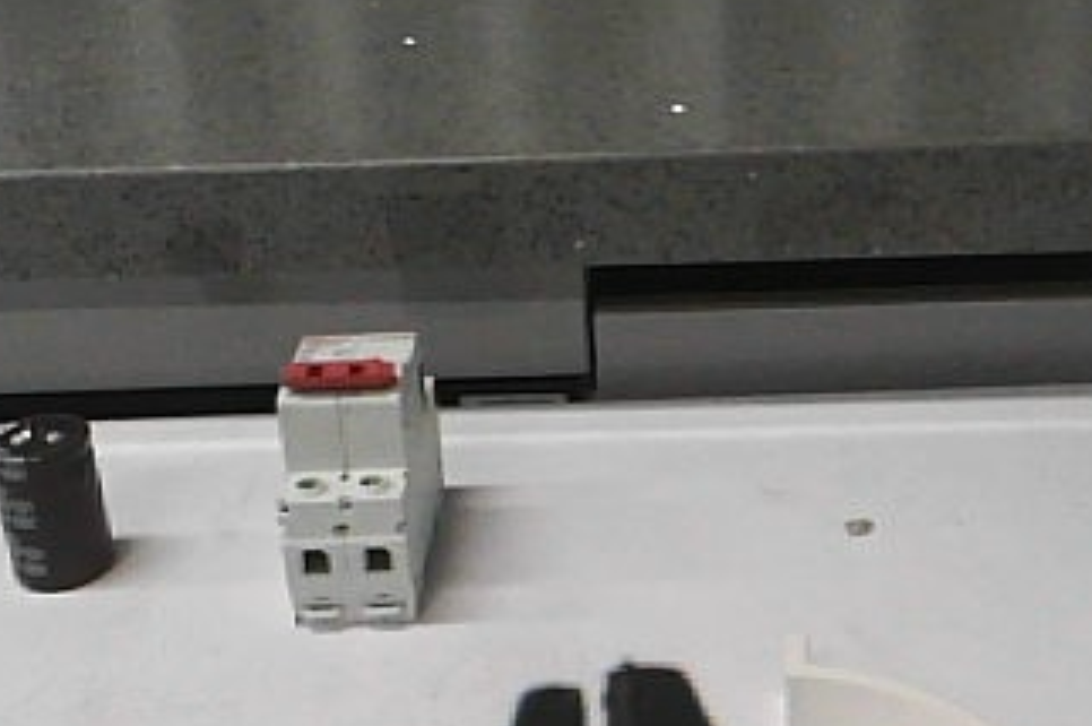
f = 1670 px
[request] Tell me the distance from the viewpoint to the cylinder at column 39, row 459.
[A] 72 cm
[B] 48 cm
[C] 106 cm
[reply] B
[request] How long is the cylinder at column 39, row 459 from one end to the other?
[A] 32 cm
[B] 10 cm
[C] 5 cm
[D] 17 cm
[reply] C
